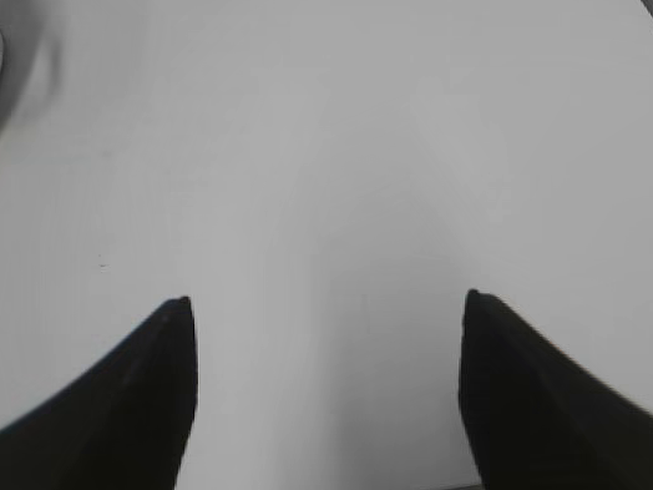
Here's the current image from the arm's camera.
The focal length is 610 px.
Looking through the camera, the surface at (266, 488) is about 310 mm away.
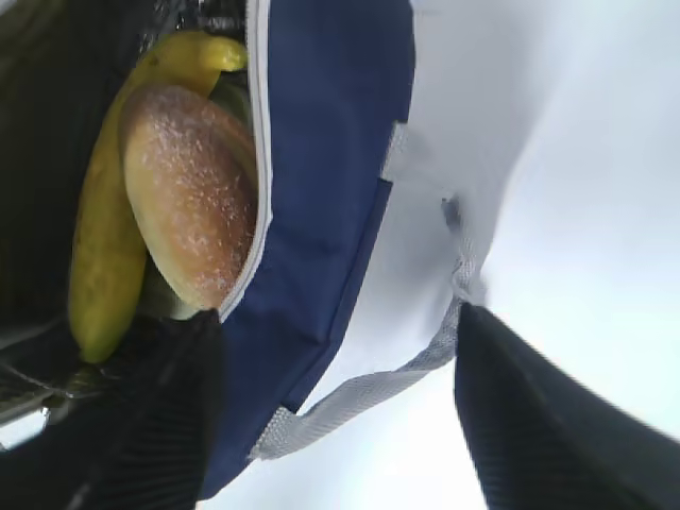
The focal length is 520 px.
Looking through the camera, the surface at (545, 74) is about 278 mm away.
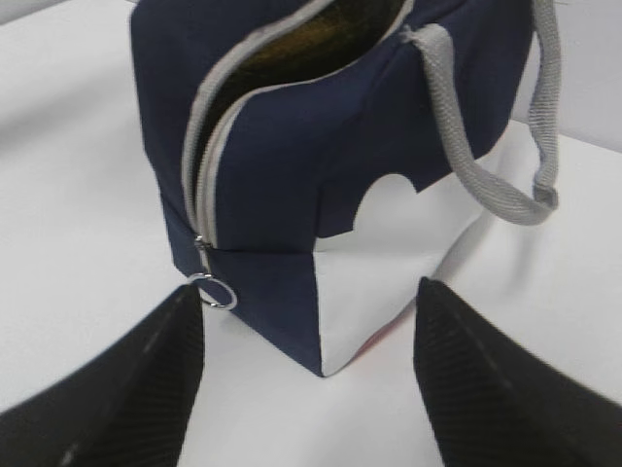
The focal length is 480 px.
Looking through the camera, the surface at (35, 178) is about 424 mm away.
